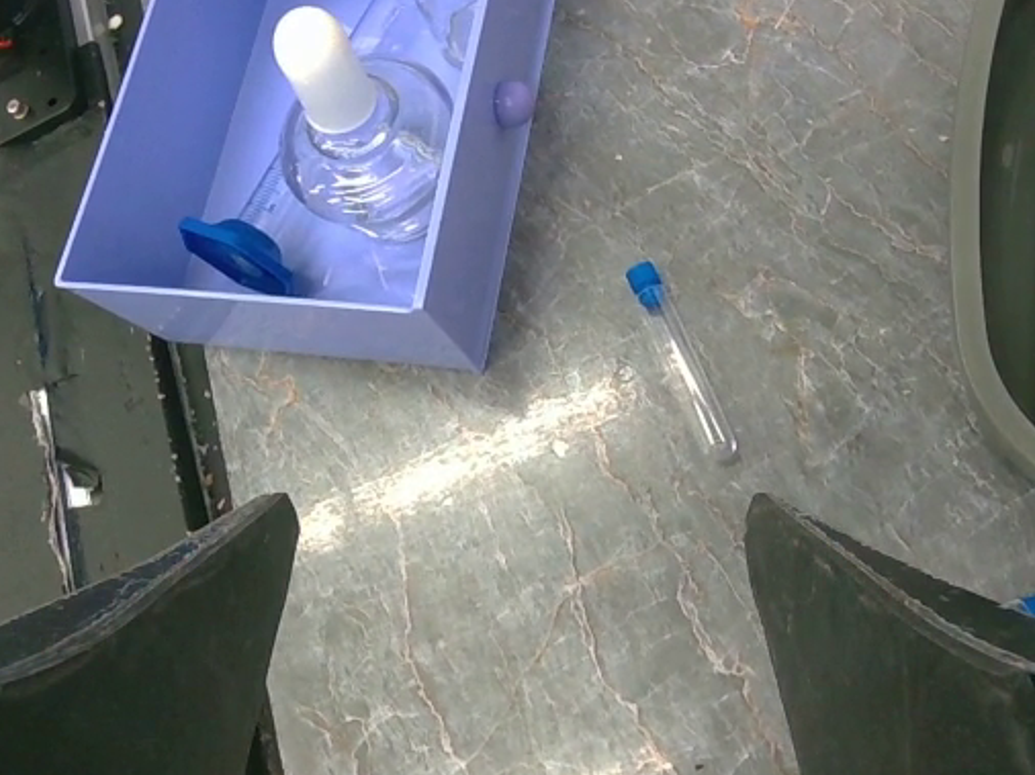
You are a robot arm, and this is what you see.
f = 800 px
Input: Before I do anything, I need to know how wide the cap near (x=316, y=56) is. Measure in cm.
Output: Looks like 2.5 cm.
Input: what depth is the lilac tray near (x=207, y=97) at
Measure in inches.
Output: Estimated at 15.7 in.
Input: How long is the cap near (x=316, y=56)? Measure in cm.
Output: About 4.6 cm.
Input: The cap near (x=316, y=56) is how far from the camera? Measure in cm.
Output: 28.2 cm from the camera.
